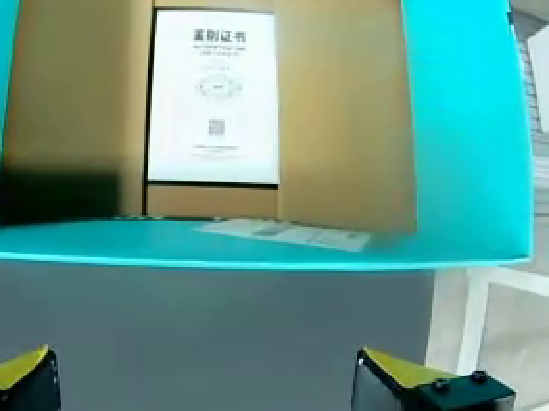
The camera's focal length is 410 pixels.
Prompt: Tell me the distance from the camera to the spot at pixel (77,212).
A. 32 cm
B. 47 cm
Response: A

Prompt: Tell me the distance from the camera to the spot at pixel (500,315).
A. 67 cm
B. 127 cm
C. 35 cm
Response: A

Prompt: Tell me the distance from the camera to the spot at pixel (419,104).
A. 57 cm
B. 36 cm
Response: B

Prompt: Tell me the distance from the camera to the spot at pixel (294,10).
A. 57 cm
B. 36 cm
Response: B

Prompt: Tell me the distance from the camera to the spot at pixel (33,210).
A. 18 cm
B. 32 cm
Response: B

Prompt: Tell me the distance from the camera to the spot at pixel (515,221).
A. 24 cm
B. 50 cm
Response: A

